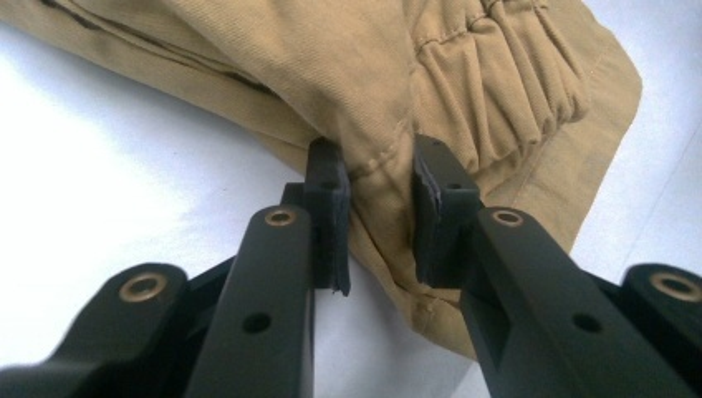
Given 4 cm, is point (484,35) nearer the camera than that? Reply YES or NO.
NO
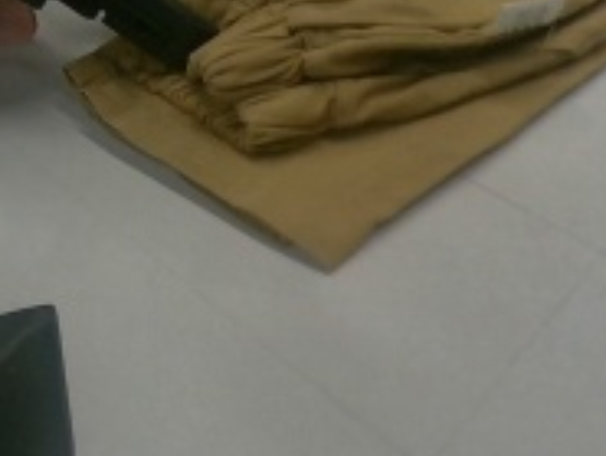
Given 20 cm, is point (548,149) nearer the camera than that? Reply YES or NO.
NO
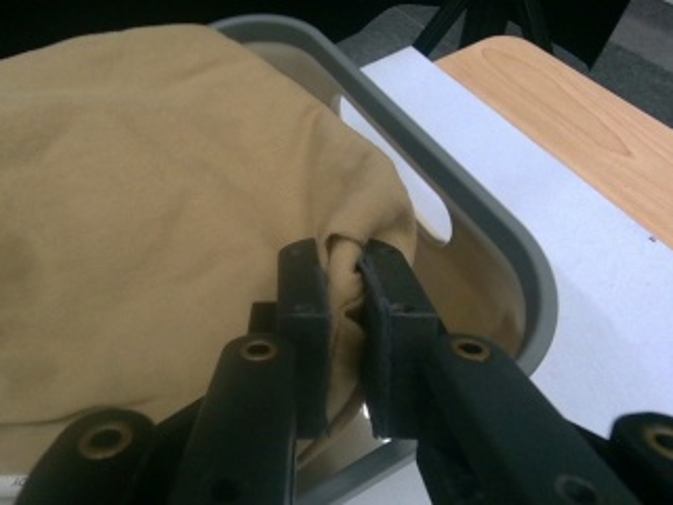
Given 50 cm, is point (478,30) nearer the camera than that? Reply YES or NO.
NO
